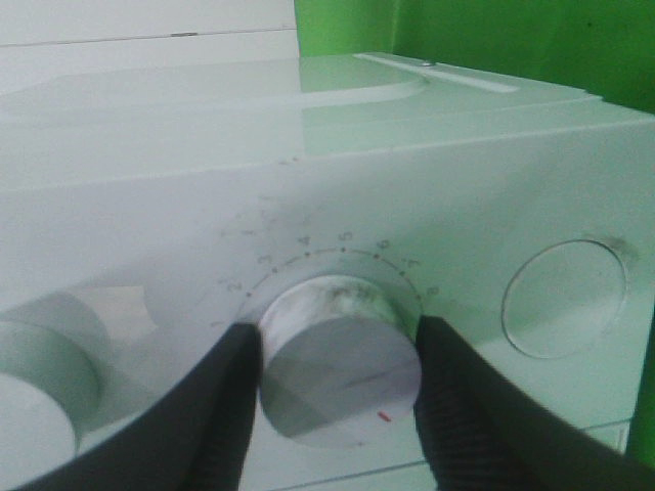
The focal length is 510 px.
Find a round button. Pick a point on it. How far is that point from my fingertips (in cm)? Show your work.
Where the fingertips would meet: pixel (328, 359), depth ≈ 12.0 cm
Round button: pixel (563, 297), depth ≈ 13.5 cm
Ahead = object depth - fingertip depth = 13.5 - 12.0 = 1.5 cm
Right of the fingertips ≈ 6.1 cm
Down from the fingertips ≈ -1.3 cm
Straight-line distance = sqrt(ahead^2 + right^2 + down^2) = sqrt(1.5^2 + 6.1^2 + (-1.3)^2) = 6.4 cm
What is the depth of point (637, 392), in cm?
15.4
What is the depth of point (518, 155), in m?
0.119
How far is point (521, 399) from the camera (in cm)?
8.9
